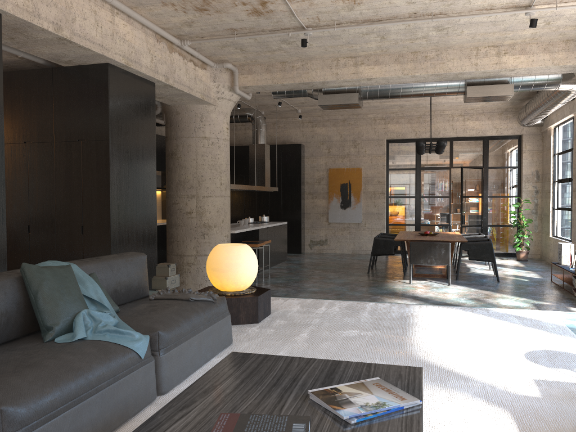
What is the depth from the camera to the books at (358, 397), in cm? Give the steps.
Edges: (308, 391), (421, 402)
Actual size parallel to the image plane ≈ 41.6 cm
Size in the image = sqrt((421 - 308)^2 + (402 - 391)^2) = 114 px
Focal length ≈ 500 px
Distance from the camera = focal length * actual size / size in the image = 500 * 41.6 / 114 = 182.5 cm
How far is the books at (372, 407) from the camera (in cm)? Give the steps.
Edges: (311, 390), (420, 404)
Actual size parallel to the image plane ≈ 40.1 cm
Size in the image = sqrt((420 - 311)^2 + (404 - 390)^2) = 110 px
Distance from the camera = focal length * actual size / size in the image = 500 * 40.1 / 110 = 182.3 cm
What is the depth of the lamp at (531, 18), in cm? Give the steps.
Edges: (529, 11), (535, 28)
Actual size parallel to the image plane ≈ 20.0 cm
Size in the image = sqrt((535 - 529)^2 + (28 - 11)^2) = 18 px
Distance from the camera = focal length * actual size / size in the image = 500 * 20.0 / 18 = 555.6 cm
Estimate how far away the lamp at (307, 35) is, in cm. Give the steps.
Edges: (308, 28), (303, 47)
Actual size parallel to the image plane ≈ 24.7 cm
Size in the image = sqrt((308 - 303)^2 + (47 - 28)^2) = 20 px
Distance from the camera = focal length * actual size / size in the image = 500 * 24.7 / 20 = 617.5 cm
